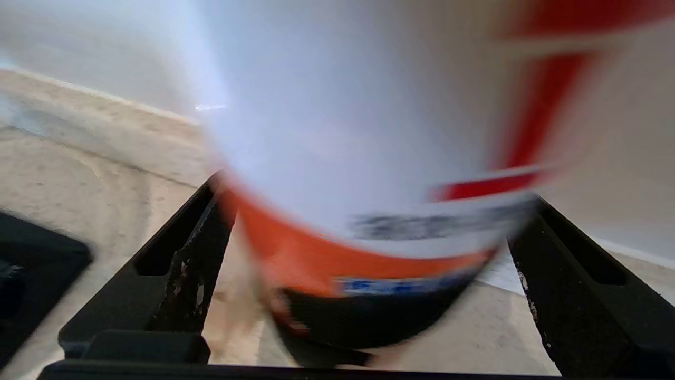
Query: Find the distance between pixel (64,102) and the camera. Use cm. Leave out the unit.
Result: 18.1
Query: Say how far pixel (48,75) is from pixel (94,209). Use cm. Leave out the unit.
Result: 7.6
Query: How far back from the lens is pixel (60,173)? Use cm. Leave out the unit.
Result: 19.9
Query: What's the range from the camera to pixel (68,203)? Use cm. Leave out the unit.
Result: 18.7
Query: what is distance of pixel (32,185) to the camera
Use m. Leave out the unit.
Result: 0.193
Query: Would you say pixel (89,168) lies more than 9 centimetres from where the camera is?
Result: Yes
